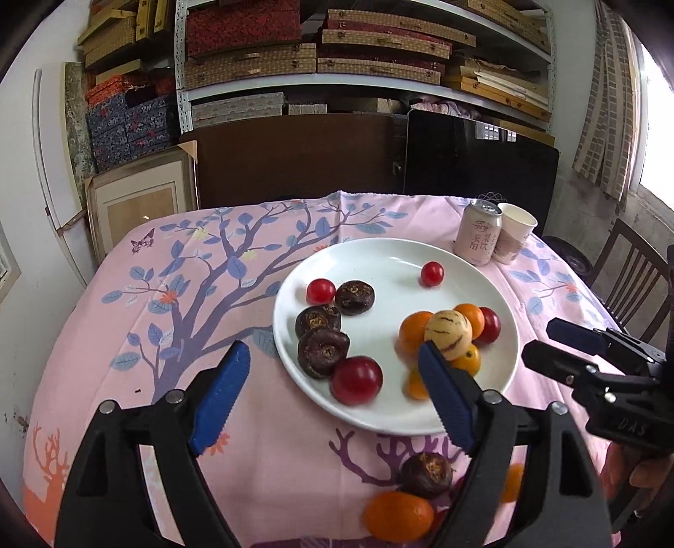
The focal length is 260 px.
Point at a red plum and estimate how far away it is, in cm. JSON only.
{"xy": [356, 380], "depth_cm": 17.9}
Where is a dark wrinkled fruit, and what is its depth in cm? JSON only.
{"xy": [322, 352], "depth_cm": 20.3}
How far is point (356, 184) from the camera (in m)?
1.035
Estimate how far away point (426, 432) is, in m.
0.148
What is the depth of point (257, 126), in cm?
86.1
